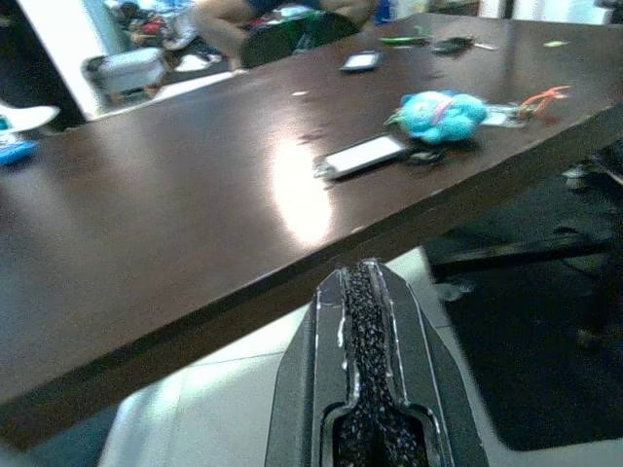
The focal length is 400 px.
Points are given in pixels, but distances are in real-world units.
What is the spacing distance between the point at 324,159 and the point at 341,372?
37.1cm

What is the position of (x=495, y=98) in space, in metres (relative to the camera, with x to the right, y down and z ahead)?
(0.204, -0.153, 0.454)

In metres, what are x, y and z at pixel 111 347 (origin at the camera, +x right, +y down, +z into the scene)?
(-0.138, 0.077, 0.265)

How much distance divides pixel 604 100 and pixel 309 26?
95.9 centimetres

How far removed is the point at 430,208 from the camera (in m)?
0.33

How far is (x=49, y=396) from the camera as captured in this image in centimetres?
25.6

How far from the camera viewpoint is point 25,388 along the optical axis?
0.25m

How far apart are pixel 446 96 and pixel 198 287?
11.59 inches

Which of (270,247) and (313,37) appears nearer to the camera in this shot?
(270,247)

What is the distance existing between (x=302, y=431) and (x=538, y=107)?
17.46 inches

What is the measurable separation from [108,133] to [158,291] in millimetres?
590

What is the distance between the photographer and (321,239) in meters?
0.31

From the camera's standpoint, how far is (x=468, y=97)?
380 mm

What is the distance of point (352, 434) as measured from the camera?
0.06 meters

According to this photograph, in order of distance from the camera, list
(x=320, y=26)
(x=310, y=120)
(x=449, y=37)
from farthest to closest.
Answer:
(x=320, y=26) > (x=449, y=37) > (x=310, y=120)

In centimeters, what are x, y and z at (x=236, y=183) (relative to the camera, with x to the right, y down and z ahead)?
(-8.8, -5.4, 43.3)

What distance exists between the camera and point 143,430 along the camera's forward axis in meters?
0.94

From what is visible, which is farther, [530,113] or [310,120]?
[310,120]

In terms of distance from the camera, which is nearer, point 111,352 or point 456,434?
point 456,434

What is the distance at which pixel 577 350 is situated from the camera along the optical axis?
0.88 metres

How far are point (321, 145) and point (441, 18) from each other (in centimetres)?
66.7

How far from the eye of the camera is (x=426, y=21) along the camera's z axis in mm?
922

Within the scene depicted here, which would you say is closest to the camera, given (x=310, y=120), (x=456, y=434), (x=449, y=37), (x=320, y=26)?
(x=456, y=434)
